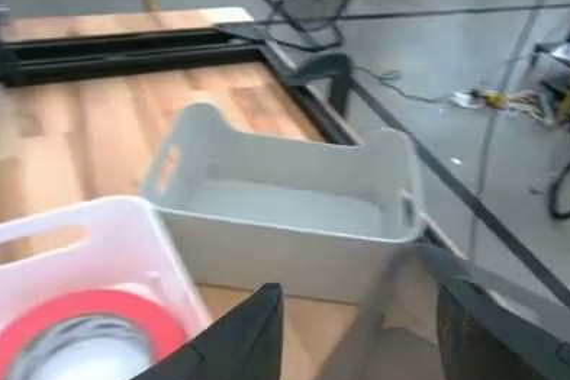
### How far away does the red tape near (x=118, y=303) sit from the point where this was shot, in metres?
0.306 meters

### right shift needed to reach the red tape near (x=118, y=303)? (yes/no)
no

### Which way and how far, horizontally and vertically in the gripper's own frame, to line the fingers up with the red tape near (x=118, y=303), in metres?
left: 0.143 meters and down: 0.102 meters

